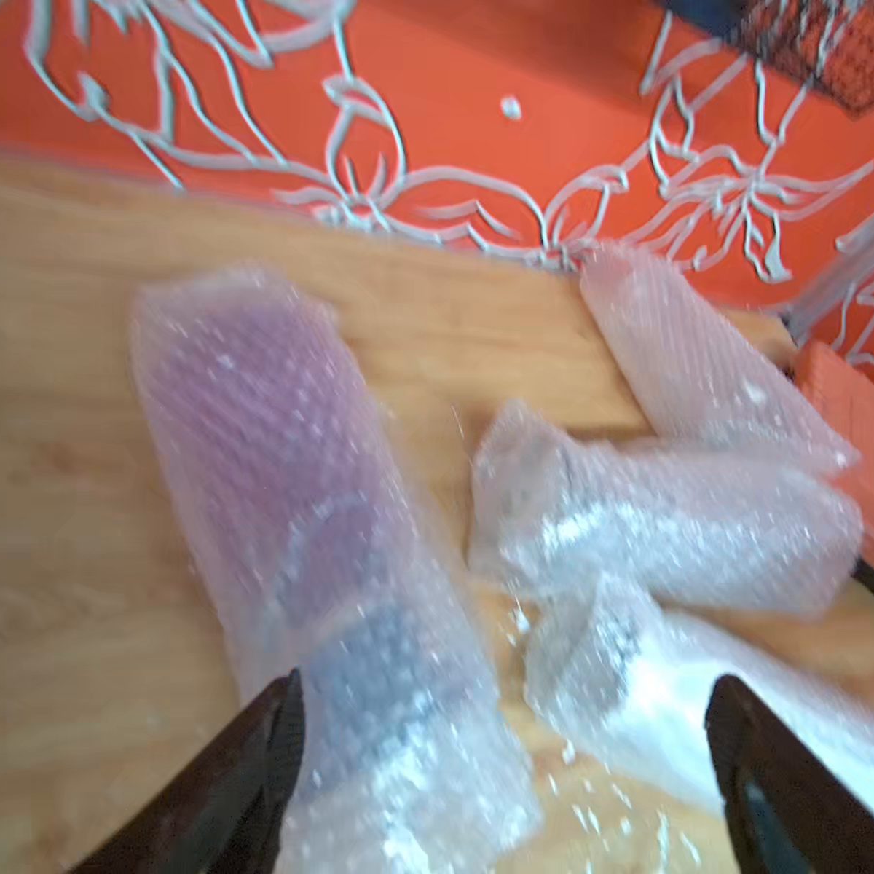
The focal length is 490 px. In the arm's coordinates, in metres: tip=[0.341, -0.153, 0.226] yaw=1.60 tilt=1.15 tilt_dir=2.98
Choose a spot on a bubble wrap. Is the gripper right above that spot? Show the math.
Bubble wrap: at (722, 529)
Where the gripper would land: (373, 756)
Error right in the picture: about 0.201 m
Error up in the picture: about 0.120 m
Picture right, in the arm's axes = (cos(yaw), sin(yaw)) = (cos(1.60), sin(1.60)) = (-0.029, 1.000)
Picture up, in the arm's axes = (-sin(yaw), cos(yaw)) = (-1.000, -0.029)
Move = error right * picture right + error up * picture up = 0.201 * (-0.029, 1.000) + 0.120 * (-1.000, -0.029) = (-0.126, 0.198) m
Goal = tip + move = (0.341, -0.153) + (-0.126, 0.198) = (0.215, 0.045) m
Distance to move = sqrt((-0.126)^2 + 0.198^2) = 0.235 m
Lined up (within 0.02 m)? 0.235 >= 0.02, so no
